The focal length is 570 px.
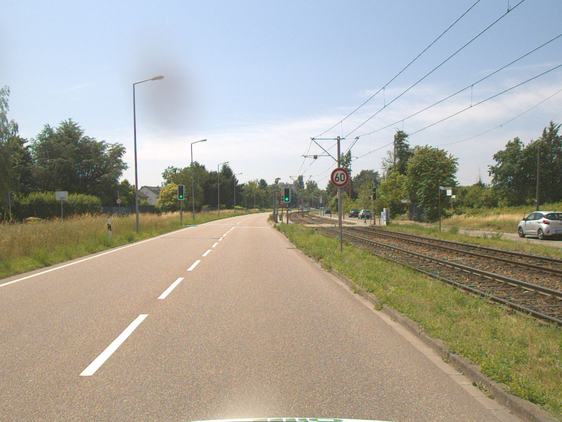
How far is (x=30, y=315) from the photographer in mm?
8057

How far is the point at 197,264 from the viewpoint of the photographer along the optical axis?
15311 mm

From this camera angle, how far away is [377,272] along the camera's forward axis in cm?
1141

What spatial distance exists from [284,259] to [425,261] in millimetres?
5013

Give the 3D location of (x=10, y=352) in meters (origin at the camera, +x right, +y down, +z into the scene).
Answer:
(-2.81, 1.40, 5.83)

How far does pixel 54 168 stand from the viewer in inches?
2701

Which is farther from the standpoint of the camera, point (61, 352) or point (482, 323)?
point (482, 323)

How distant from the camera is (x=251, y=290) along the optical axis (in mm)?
10445

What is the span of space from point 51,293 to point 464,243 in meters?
20.5

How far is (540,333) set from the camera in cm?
663

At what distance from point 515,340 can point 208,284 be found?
6.67 meters

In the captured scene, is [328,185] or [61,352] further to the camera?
[328,185]

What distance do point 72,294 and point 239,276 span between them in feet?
12.9

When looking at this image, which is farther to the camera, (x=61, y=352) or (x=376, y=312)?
(x=376, y=312)

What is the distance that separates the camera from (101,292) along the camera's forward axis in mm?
10077

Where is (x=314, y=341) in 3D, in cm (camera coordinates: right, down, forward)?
(39, 143, 653)

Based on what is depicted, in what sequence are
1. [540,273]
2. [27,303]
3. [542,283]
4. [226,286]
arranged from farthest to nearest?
[540,273] → [542,283] → [226,286] → [27,303]

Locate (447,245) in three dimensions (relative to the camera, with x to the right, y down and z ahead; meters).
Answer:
(7.65, 1.49, 26.21)

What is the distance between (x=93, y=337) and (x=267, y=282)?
17.8 feet

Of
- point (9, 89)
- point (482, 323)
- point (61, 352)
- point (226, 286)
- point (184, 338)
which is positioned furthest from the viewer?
point (9, 89)

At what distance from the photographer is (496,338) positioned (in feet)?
20.2

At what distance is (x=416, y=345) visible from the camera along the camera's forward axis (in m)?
6.31

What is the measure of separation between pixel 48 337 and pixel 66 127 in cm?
7087
